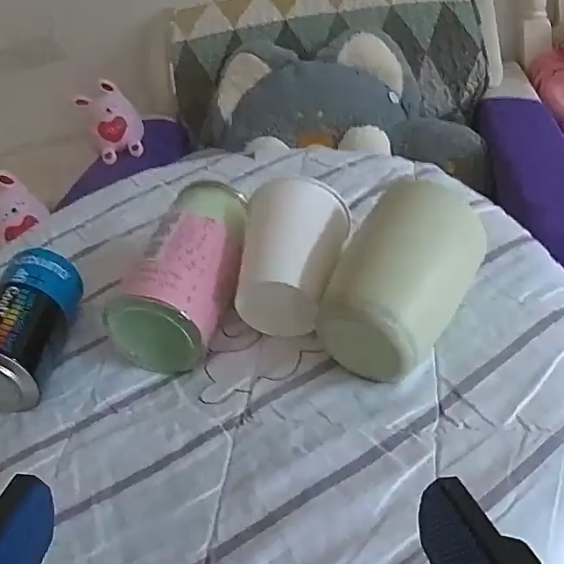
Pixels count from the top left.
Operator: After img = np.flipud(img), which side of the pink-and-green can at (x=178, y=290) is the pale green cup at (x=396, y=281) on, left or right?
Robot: Right
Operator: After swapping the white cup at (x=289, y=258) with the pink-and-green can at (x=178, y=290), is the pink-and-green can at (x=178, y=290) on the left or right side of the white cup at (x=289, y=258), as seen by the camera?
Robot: Right
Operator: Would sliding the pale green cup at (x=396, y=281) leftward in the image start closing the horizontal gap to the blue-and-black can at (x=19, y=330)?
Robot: Yes
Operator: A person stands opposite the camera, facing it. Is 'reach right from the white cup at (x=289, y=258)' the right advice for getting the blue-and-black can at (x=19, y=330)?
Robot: Yes
